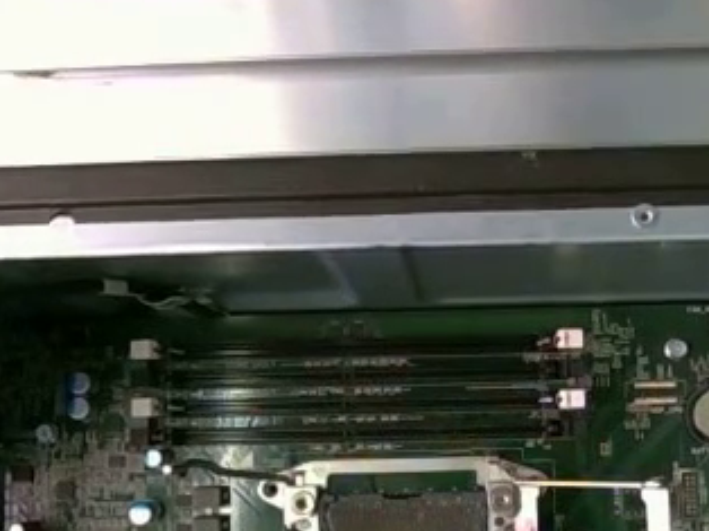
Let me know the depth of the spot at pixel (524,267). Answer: Around 9.9 in.
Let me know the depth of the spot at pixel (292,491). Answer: Around 12.3 in.
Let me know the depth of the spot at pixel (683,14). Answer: Around 13.5 in.
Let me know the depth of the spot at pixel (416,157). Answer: Around 7.1 in.
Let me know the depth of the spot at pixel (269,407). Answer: Around 12.7 in.
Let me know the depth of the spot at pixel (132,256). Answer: Around 7.3 in.
